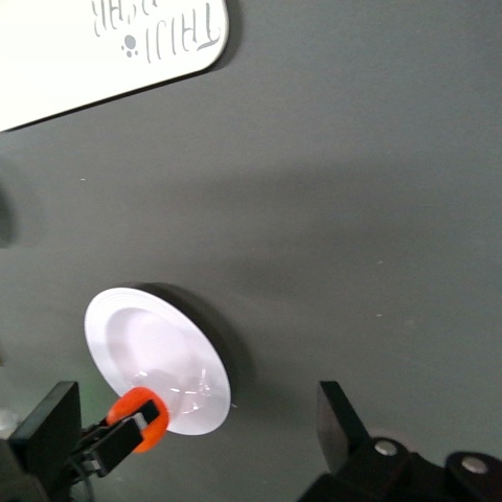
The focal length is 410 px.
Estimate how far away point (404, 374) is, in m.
0.375
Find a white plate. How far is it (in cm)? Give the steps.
Pixel: (143, 342)
Edge pixels: (87, 309), (228, 408)
Span in pixels = sqrt((228 - 87)^2 + (408 - 309)^2) = 172 px
True span ≈ 21.6 cm
Distance = focal length * true span / span in pixels = 410 * 21.6 / 172 = 51.5 cm
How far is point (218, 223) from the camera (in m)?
0.408
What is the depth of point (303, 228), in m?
0.363
